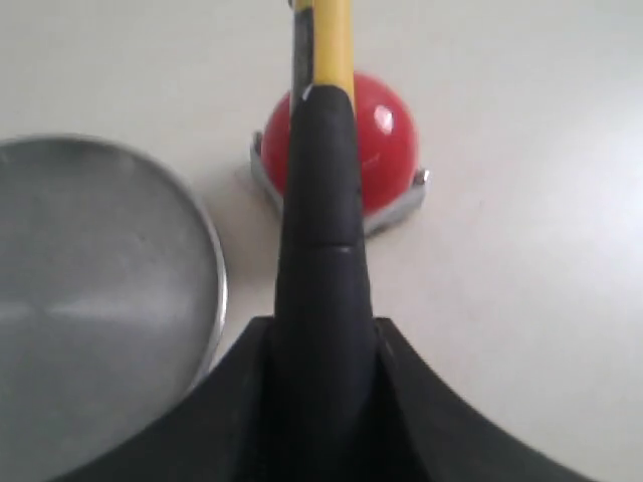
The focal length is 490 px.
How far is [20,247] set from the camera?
0.920ft

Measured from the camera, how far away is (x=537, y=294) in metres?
0.299

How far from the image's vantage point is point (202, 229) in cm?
28.2

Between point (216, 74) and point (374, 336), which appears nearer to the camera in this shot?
point (374, 336)

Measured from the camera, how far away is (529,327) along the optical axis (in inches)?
11.35

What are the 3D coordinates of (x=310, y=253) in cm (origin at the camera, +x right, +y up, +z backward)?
(-0.2, -0.7, -9.5)

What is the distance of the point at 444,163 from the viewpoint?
1.116 feet

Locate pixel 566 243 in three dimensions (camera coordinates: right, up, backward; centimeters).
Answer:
(15.7, -1.6, -31.8)

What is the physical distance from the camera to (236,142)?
0.335 meters

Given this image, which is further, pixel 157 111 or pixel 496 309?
pixel 157 111

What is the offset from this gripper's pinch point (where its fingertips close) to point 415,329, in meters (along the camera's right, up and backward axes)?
(0.053, -0.031, -0.162)

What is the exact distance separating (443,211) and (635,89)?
20.3 cm

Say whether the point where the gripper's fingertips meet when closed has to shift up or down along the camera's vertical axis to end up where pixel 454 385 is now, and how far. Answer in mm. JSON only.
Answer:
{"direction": "down", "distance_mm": 58}

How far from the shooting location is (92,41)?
0.365 metres

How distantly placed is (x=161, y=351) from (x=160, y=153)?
0.435 feet

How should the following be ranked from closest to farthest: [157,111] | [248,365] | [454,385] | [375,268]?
[248,365] → [454,385] → [375,268] → [157,111]

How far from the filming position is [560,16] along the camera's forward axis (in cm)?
42.3

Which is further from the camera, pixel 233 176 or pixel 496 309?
pixel 233 176

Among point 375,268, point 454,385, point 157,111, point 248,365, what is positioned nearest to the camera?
point 248,365

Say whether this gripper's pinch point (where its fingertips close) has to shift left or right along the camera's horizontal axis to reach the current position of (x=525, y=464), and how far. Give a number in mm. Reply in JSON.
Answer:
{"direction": "right", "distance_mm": 24}

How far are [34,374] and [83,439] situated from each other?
4.3cm

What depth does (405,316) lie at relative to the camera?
0.285m

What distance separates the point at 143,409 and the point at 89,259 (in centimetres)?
9.1

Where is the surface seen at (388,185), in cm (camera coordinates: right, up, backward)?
(3.6, 1.8, -26.1)

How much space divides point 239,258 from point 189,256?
1.17 inches

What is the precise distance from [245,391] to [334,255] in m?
0.029

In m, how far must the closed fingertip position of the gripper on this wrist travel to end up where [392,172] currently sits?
0.155
